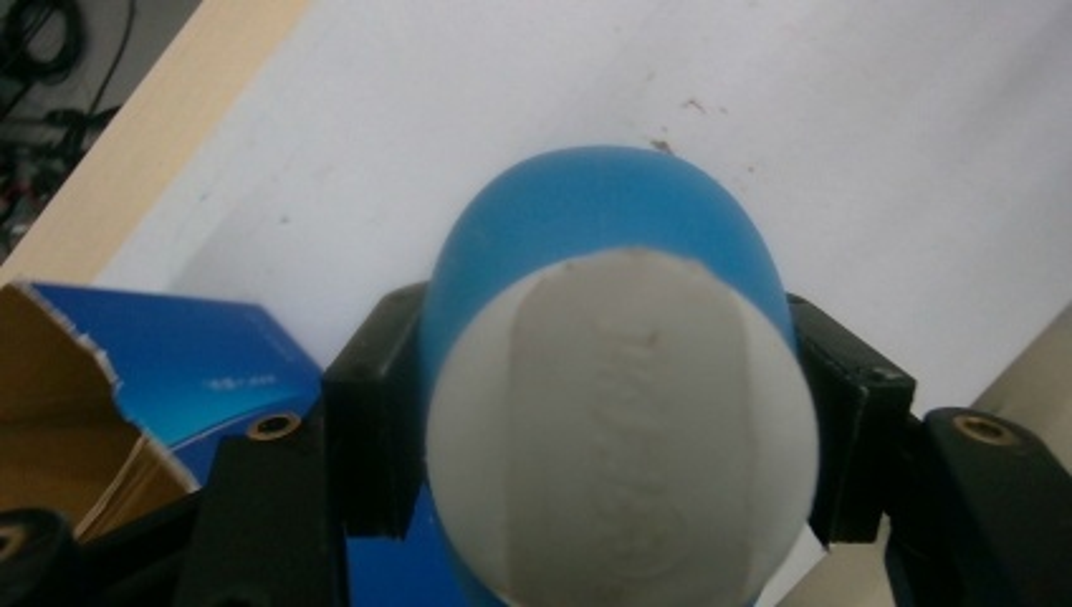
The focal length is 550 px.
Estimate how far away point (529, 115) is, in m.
0.363
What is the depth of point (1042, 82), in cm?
31.6
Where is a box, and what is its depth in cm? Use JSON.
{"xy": [142, 373], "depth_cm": 24.3}
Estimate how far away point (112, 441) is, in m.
0.327
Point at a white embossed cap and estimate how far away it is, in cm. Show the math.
Position in the image: (623, 443)
Edges: (428, 429), (812, 424)
Span in the image = sqrt((812 - 428)**2 + (429 - 424)**2) = 384 px
Real span ~ 4.6 cm
Depth = focal length * real span / span in the image = 550 * 4.6 / 384 = 6.6 cm
